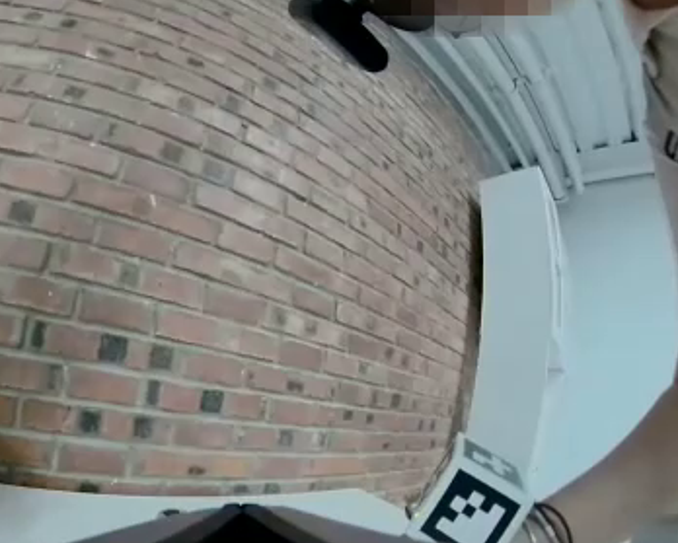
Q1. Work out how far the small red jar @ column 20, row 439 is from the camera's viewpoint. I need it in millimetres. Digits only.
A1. not in frame

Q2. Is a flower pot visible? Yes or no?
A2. no

